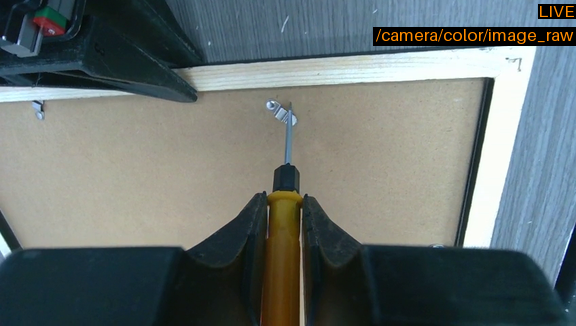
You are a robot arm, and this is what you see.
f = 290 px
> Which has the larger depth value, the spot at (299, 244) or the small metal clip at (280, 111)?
That's the small metal clip at (280, 111).
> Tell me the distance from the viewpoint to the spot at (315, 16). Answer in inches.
Around 6.6 in.
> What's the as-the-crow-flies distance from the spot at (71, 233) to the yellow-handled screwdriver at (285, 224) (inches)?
roughly 10.1 in
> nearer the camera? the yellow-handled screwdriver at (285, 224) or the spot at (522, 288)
The spot at (522, 288), I think.
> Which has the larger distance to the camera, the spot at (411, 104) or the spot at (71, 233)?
That would be the spot at (71, 233).
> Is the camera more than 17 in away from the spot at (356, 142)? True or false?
false
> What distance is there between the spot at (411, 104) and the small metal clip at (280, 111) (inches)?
approx 3.0 in
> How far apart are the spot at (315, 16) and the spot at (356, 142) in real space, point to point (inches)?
I'd say 3.0 in.
